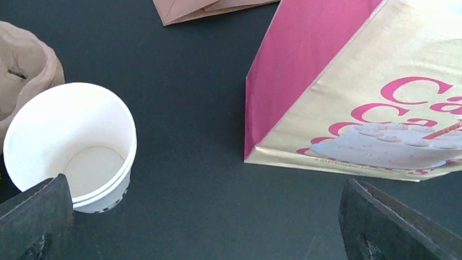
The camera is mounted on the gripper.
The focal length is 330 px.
Q1. Are the jaws located left of the takeout coffee cup near column 74, row 132 in this frame? Write 1 for yes and 0 for no.
A1. 0

Q2. In the picture, would the bag near column 360, row 71 be moved right or left to get to the takeout coffee cup near column 74, row 132?
A2. left

Q3. Which is it in the photo: is the takeout coffee cup near column 74, row 132 up or down from the bag near column 360, row 71?
A3. down

Q4. With the takeout coffee cup near column 74, row 132 as the destination, does the bag near column 360, row 71 travel closer to the camera or farther from the camera?
A4. farther

